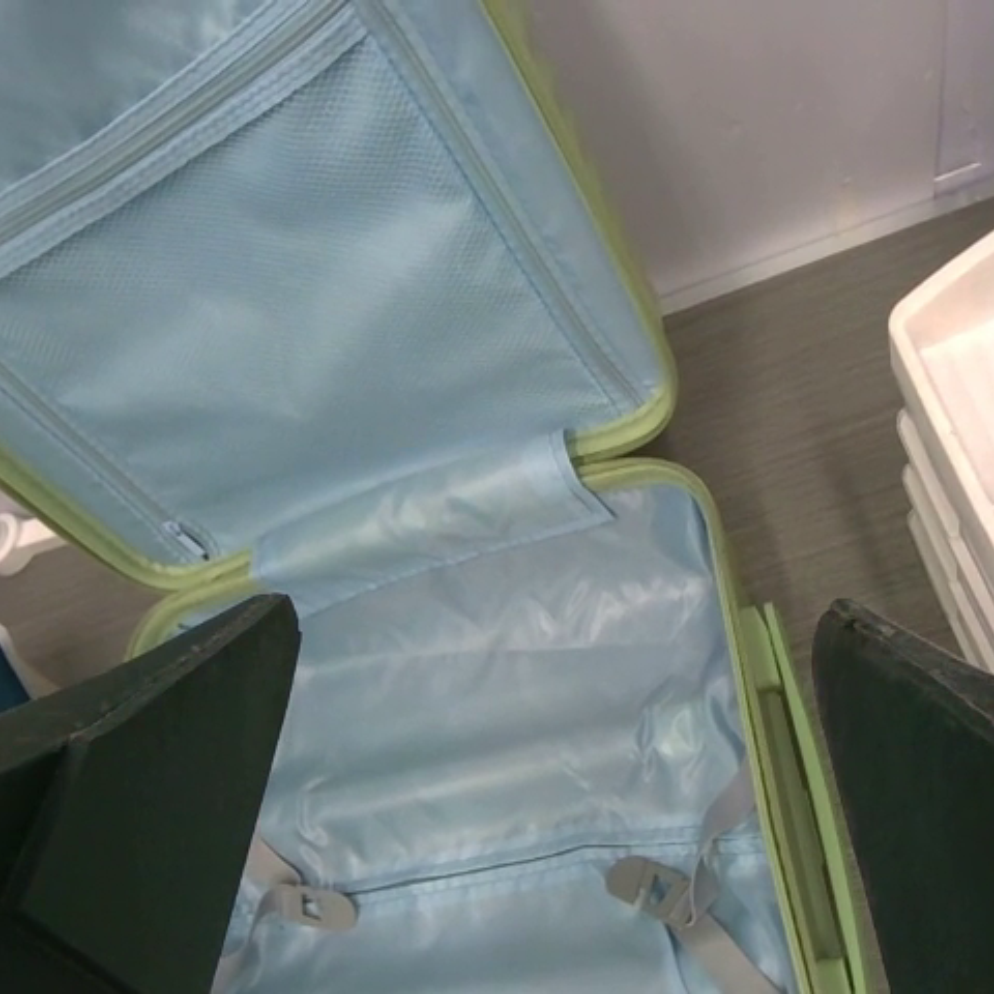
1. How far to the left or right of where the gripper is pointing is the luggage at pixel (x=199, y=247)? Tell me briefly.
For the luggage at pixel (x=199, y=247): 7.6 inches left.
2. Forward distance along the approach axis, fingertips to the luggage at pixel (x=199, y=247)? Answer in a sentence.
That'd be 13.2 inches.
